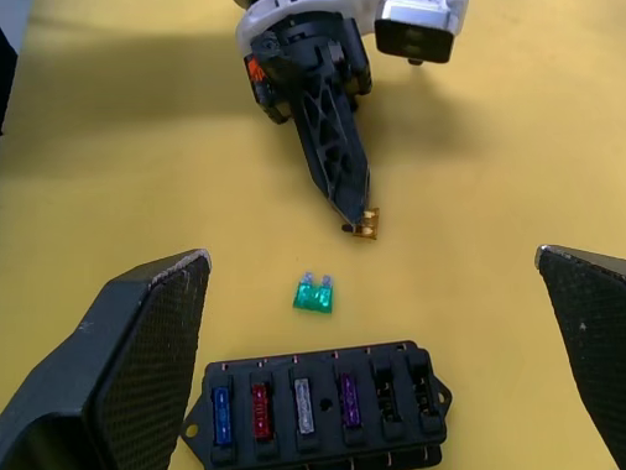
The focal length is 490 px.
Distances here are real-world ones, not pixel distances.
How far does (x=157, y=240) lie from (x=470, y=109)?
206mm

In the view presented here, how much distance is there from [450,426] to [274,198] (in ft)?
0.455

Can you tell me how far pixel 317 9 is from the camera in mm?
237

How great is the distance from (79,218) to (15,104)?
0.089m

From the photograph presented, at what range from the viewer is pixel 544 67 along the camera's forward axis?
13.13 inches

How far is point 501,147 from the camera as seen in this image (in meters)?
0.293

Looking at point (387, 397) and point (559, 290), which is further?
point (387, 397)

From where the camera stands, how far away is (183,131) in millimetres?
273

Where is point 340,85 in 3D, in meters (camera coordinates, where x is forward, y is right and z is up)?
(0.243, 0.014, 0.075)

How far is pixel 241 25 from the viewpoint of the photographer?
0.243 meters

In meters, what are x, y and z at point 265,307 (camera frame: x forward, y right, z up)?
(0.230, -0.022, -0.034)

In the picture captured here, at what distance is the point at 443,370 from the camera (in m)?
0.224

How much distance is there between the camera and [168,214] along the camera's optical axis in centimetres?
24.8

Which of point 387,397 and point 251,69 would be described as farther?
point 251,69

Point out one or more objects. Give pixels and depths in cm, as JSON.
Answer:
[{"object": "green fuse", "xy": [316, 297], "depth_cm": 22.9}, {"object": "fuse box", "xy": [321, 418], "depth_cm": 18.2}, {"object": "amber fuse", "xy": [368, 228], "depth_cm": 24.9}]

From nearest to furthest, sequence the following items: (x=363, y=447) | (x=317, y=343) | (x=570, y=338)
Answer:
(x=570, y=338), (x=363, y=447), (x=317, y=343)

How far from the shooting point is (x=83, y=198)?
248 millimetres

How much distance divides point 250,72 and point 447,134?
0.408 feet
